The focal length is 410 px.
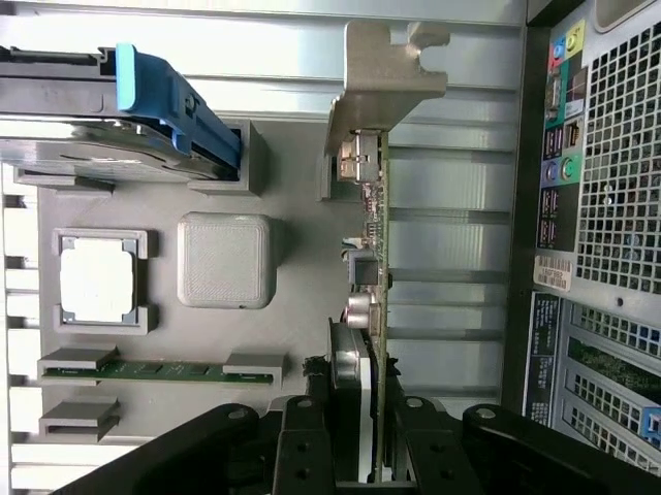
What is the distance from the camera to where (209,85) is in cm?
25.7

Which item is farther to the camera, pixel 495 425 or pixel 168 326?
pixel 168 326

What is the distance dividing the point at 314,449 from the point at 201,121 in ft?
0.39

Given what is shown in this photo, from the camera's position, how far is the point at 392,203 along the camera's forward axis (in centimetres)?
26.5

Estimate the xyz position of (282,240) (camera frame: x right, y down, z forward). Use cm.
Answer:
(-3.0, -0.7, 25.9)

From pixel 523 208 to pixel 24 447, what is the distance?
0.37 metres

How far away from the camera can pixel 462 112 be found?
25.9cm

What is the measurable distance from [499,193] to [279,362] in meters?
0.18

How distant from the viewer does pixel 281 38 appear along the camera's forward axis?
25.4 cm

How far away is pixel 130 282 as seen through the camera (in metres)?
0.24

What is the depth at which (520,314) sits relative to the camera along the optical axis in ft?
0.84

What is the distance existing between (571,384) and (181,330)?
245 millimetres

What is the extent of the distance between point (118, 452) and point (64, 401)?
2.01 inches

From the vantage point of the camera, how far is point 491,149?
0.856 feet

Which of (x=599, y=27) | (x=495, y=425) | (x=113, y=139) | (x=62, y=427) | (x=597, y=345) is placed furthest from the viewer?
(x=62, y=427)

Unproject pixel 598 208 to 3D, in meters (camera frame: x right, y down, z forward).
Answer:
(0.131, -0.021, 0.196)

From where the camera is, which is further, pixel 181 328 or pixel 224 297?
pixel 181 328

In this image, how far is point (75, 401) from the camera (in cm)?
26.3

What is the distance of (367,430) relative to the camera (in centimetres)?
12.1

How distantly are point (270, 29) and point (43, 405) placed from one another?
28.7 cm

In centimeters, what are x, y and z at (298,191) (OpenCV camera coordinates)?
(-1.9, -3.9, 25.8)

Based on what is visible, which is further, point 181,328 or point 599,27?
point 181,328

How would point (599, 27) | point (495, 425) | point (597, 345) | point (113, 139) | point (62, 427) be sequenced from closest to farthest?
point (495, 425)
point (113, 139)
point (599, 27)
point (597, 345)
point (62, 427)
